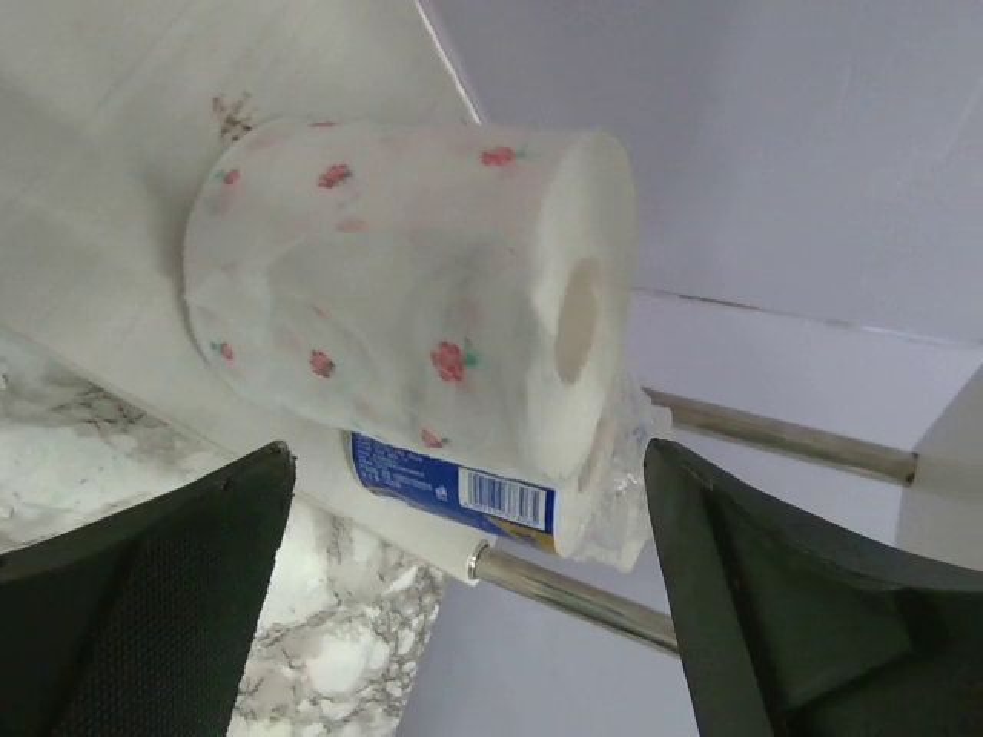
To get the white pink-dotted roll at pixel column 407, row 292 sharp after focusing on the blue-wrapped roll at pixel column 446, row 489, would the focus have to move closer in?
yes
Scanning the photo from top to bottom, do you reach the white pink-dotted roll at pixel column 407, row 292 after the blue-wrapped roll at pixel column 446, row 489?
no
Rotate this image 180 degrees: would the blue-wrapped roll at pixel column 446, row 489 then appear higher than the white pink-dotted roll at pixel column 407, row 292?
yes
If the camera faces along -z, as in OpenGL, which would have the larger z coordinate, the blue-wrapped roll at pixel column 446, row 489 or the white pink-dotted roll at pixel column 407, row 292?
the white pink-dotted roll
